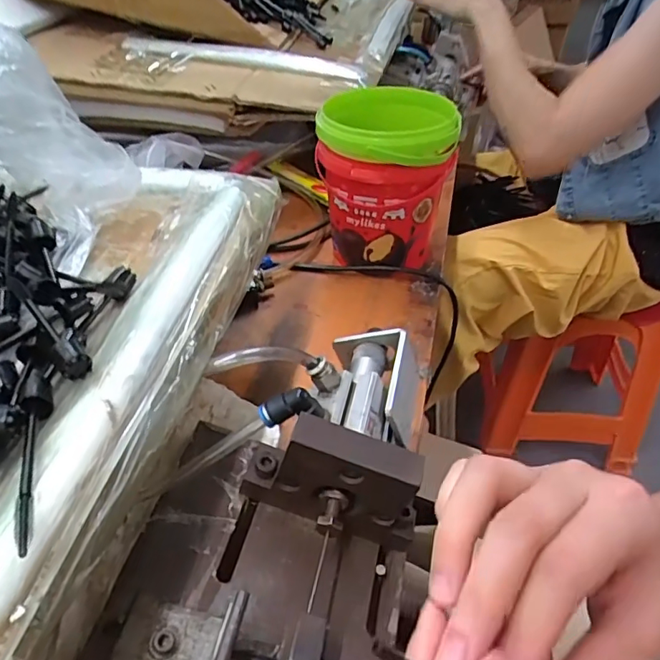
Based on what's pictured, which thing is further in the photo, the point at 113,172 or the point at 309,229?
the point at 309,229

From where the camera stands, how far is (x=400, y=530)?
302 mm

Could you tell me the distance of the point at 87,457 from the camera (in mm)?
215

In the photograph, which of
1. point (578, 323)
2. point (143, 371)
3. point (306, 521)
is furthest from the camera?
point (578, 323)

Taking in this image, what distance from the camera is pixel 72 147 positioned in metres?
0.348

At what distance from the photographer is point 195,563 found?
28.0 centimetres

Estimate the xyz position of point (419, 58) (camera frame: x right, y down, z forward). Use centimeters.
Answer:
(14.4, -43.4, 84.2)

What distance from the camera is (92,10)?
2.457 feet

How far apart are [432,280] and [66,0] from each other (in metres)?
0.672

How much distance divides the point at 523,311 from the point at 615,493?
0.593m

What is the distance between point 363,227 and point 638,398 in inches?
32.56

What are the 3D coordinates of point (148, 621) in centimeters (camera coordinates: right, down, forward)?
(-8.6, 13.9, 25.1)

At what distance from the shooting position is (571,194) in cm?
77.1

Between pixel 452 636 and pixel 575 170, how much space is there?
0.758m

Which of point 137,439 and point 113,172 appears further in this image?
point 113,172

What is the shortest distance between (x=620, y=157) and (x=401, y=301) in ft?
1.469

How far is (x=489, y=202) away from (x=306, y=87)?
1.596 ft

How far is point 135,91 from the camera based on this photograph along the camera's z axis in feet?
2.138

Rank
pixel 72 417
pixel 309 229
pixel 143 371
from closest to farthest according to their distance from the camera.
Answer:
pixel 72 417
pixel 143 371
pixel 309 229

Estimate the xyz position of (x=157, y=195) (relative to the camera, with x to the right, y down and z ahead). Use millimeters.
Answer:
(-132, -103, 402)

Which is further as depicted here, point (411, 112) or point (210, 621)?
point (411, 112)

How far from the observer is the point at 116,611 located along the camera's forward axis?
0.255m

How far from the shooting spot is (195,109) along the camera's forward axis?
657 millimetres
